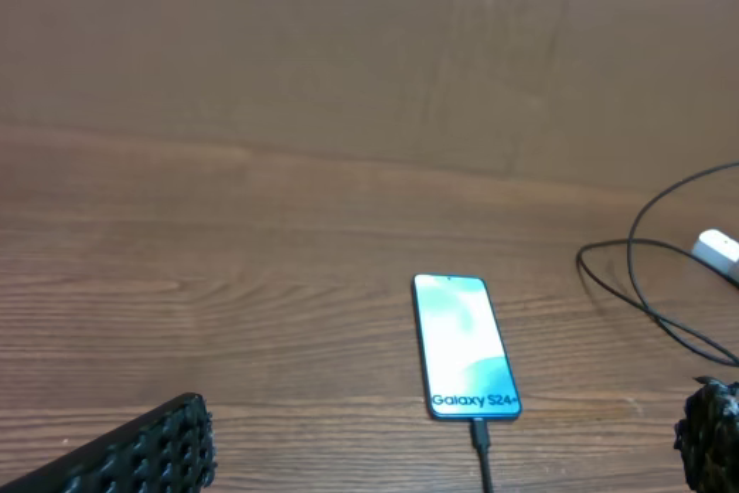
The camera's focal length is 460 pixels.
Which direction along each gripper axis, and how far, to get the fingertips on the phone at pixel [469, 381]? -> 2.8 cm right, 18.5 cm down, 22.1 cm forward
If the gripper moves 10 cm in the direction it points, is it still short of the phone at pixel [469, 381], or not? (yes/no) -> yes
